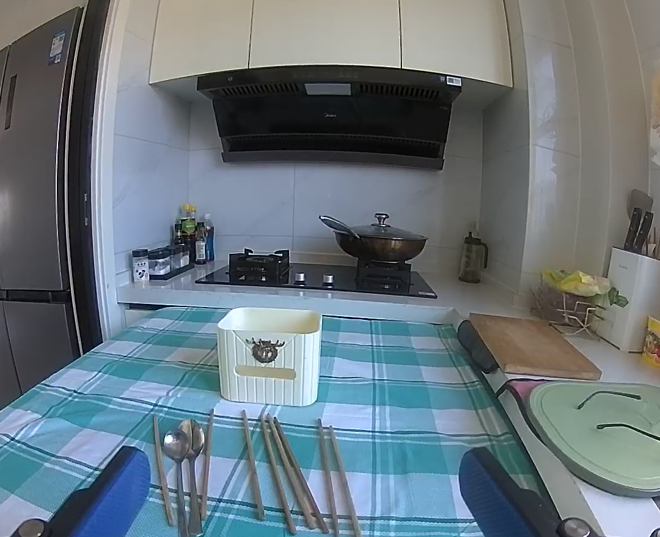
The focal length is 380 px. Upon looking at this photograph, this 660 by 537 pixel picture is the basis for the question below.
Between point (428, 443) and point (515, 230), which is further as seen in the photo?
point (515, 230)

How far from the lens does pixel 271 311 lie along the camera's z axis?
26.35 inches

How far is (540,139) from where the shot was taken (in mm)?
979

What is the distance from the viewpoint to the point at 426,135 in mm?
1336

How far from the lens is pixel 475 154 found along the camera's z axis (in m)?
1.473

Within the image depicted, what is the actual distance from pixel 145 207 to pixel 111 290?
35.2 centimetres

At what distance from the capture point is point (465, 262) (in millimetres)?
1423

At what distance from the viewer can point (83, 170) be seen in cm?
94.1

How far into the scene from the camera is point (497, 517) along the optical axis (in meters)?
0.078

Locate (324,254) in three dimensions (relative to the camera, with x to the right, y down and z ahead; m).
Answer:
(-0.024, -0.058, 1.594)

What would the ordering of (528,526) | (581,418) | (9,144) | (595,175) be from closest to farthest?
1. (528,526)
2. (581,418)
3. (595,175)
4. (9,144)

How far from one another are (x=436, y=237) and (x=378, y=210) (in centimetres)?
26.5

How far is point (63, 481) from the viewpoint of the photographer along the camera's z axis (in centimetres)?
32.1

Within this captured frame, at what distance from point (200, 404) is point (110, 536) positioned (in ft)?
1.736

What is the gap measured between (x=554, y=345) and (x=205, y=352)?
0.746 meters

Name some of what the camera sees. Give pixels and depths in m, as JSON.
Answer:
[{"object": "cream holder", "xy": [268, 364], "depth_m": 0.555}]

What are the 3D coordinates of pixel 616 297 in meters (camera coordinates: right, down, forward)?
(0.745, 0.034, 0.766)

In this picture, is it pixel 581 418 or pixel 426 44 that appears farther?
pixel 426 44
